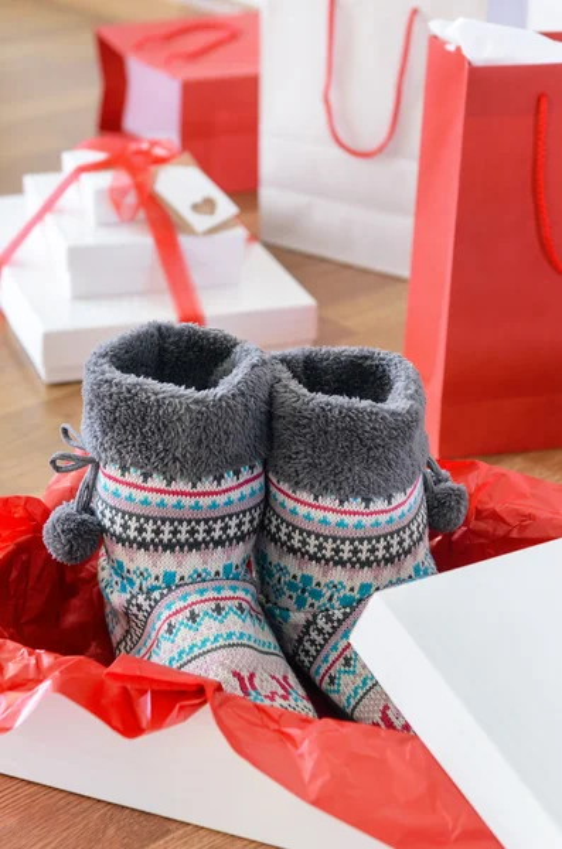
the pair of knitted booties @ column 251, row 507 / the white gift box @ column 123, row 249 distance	0.6 m
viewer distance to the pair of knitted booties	1.2 m
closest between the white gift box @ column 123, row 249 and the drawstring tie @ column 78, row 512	the drawstring tie
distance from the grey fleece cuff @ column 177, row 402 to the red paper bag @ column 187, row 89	1.1 m
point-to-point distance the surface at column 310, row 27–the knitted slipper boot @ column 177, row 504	0.8 m
